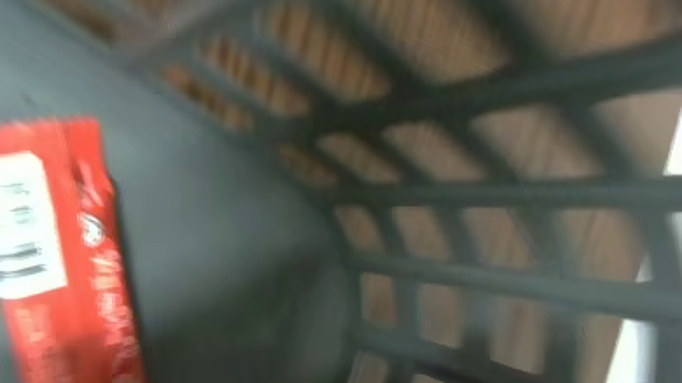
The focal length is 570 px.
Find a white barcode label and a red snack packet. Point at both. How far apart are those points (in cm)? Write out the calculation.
White barcode label: pixel (6, 179), depth ≈ 13.1 cm
Red snack packet: pixel (41, 191), depth ≈ 13.5 cm
Gap across the image ≈ 0.7 cm
Depth gap = 13.5 − 13.1 = 0.4 cm
Total distance = √(gap across the image² + depth gap²) = √(0.7² + 0.4²) = 0.8 cm
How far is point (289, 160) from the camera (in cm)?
15.5
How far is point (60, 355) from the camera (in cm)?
13.9
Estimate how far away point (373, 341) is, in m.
0.183
